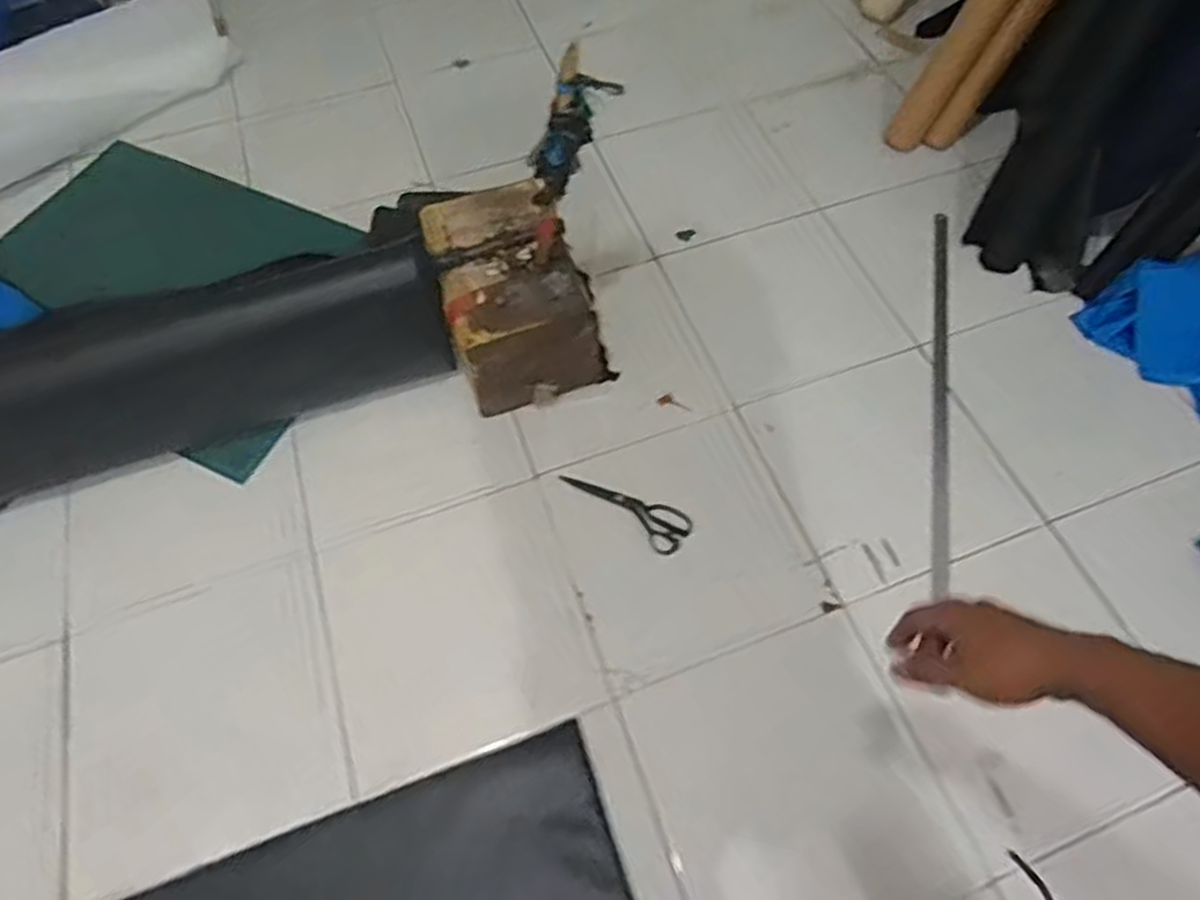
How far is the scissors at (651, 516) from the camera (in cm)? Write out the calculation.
Opposite edges: (562, 474), (669, 555)
Actual size across the view ≈ 24.0 cm
Apparent size = √((669 - 562)² + (555 - 474)²) = 134 px
Focal length ≈ 820 px
Distance from the camera = focal length × actual size / apparent size = 820 × 24.0 / 134 = 146.9 cm
